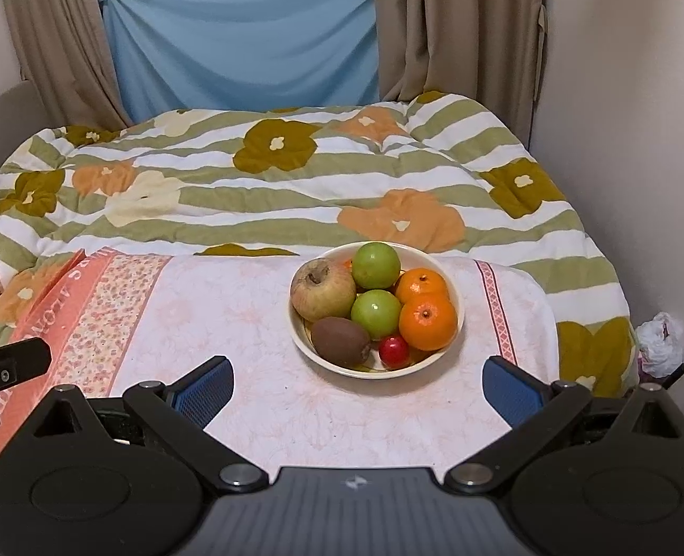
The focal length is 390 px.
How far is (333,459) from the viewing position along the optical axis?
0.348 metres

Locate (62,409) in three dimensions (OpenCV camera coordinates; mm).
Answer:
(-68, 32, 74)

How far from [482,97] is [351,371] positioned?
1.383 meters

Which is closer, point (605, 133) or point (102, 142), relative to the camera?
point (605, 133)

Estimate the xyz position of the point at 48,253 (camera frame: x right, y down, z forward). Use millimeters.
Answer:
(-852, -64, 903)

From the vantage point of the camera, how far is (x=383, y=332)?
0.406 m

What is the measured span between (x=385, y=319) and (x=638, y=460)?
14.05 inches

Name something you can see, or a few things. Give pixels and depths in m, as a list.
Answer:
- tan apple (322, 291): 0.418 m
- brown kiwi (339, 341): 0.392 m
- small red fruit (393, 349): 0.399 m
- pink floral cloth (244, 322): 0.474 m
- wall (665, 126): 0.657 m
- cream bowl (449, 280): 0.461 m

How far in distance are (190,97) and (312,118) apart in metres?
0.671

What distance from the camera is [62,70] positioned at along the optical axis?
119.8 cm

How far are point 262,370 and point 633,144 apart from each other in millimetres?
1064

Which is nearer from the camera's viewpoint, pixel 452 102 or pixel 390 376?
pixel 390 376

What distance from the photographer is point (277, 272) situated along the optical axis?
53.3 centimetres

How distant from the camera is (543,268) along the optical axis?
2.362ft

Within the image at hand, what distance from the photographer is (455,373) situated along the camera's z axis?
1.343ft

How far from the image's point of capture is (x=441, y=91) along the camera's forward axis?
4.133ft

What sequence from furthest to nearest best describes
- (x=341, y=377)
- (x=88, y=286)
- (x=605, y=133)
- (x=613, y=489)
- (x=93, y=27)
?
(x=93, y=27), (x=605, y=133), (x=88, y=286), (x=341, y=377), (x=613, y=489)

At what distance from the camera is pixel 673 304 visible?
707mm
